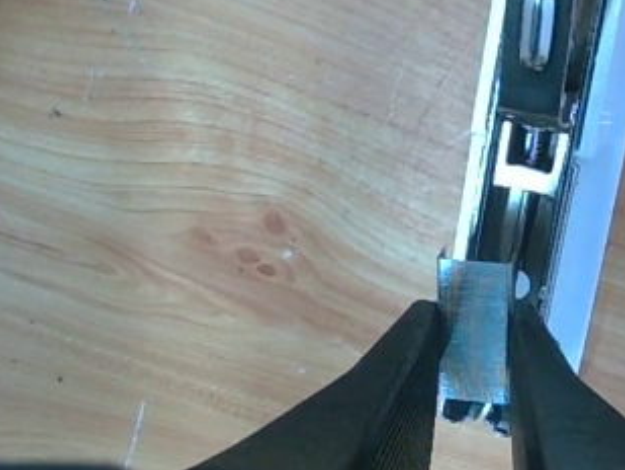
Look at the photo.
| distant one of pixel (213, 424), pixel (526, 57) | pixel (213, 424) |
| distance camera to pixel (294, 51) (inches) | 7.3 |
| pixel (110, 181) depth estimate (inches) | 8.5 |
